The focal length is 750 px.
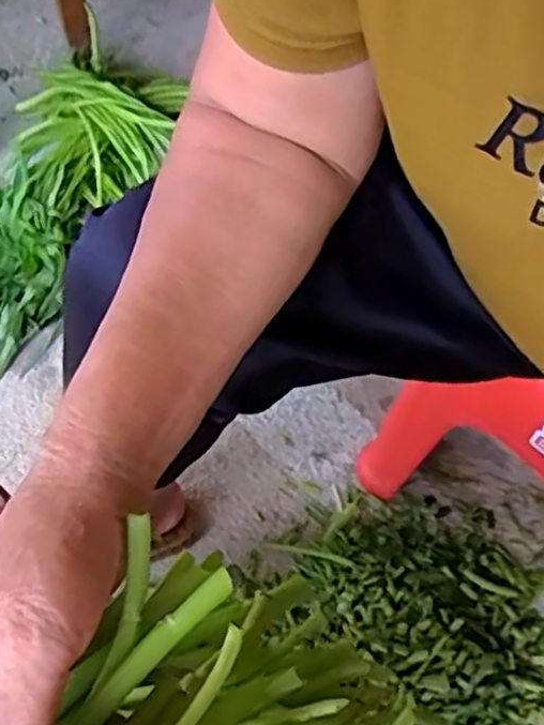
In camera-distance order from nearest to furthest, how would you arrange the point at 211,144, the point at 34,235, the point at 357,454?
the point at 211,144
the point at 357,454
the point at 34,235

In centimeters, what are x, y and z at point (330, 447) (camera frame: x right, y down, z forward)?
(6.6, 9.6, 84.2)

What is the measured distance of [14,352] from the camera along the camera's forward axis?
92.0cm

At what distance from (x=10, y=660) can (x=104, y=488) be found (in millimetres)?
64

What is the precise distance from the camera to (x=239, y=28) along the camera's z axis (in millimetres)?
308

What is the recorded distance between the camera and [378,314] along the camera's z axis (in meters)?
0.441

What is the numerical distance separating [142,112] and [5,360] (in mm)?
370

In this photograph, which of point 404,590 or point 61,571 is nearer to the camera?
point 61,571

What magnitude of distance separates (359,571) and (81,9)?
94.0 cm

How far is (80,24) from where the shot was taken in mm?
1181

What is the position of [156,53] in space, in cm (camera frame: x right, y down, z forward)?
(-20.0, -53.2, 132.4)

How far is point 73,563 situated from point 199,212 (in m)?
0.162

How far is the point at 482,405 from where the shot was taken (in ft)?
1.939

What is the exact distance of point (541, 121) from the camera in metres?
0.253

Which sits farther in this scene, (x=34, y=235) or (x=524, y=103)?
(x=34, y=235)

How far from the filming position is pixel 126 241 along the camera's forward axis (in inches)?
16.33

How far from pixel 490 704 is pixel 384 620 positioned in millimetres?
117

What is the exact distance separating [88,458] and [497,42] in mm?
191

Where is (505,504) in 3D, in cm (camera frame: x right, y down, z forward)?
(25.1, 15.4, 80.1)

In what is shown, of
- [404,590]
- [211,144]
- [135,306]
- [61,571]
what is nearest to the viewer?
[61,571]

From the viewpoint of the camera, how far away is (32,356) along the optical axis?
917 mm

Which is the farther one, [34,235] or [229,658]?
[34,235]

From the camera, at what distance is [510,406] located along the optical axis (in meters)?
0.559
